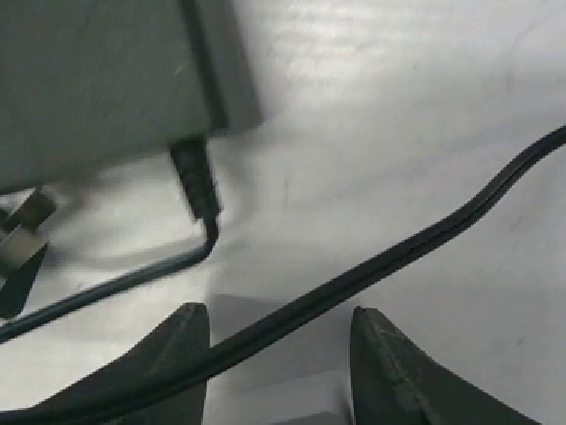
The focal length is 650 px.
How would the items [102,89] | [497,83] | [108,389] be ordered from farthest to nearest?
[497,83] → [102,89] → [108,389]

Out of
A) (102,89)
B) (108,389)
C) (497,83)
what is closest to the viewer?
(108,389)

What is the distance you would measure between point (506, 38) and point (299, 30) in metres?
0.043

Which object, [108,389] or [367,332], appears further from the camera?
[367,332]

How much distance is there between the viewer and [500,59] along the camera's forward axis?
13.7 centimetres

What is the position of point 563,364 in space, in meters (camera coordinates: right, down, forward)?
(0.063, 0.034, 0.144)

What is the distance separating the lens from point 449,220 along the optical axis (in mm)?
143

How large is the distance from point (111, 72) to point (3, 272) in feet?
0.177

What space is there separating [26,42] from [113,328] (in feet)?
0.240

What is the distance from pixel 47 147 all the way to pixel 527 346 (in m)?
0.109

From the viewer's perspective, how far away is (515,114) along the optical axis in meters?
0.138

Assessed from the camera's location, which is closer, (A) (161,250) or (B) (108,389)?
(B) (108,389)

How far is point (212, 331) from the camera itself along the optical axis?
15.5 cm

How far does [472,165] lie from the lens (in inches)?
5.55

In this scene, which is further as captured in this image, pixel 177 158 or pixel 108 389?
pixel 177 158

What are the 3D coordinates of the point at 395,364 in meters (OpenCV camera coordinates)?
(0.018, 0.024, 0.103)

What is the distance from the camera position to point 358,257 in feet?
0.484

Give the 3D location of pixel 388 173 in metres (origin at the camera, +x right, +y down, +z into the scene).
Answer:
(0.023, -0.008, 0.144)

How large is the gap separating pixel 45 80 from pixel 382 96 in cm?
6.8

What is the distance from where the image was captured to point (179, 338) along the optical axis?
117 mm

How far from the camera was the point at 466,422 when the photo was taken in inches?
3.11

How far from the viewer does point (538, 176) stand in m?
0.139
